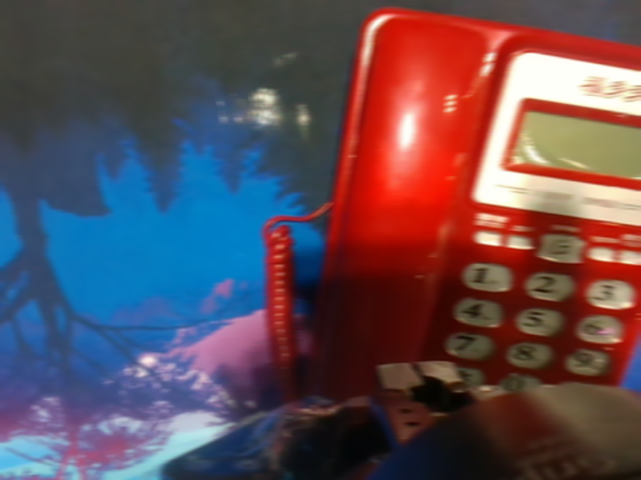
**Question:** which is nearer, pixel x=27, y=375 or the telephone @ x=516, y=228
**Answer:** The telephone @ x=516, y=228

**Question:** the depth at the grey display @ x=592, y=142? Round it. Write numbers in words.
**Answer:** Twenty-seven centimetres

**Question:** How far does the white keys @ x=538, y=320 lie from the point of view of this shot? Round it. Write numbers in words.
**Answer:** Thirty centimetres

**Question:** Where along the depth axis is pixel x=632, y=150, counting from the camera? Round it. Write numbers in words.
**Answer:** Twenty-seven centimetres

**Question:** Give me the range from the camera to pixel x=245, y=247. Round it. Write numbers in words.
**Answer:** Thirty-three centimetres

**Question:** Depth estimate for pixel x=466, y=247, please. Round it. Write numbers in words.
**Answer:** Twenty-nine centimetres

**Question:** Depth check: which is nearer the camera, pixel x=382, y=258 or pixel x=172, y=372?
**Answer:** Pixel x=382, y=258

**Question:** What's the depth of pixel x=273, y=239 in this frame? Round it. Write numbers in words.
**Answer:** Thirty-two centimetres

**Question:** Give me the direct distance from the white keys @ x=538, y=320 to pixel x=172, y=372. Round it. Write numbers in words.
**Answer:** Twenty centimetres

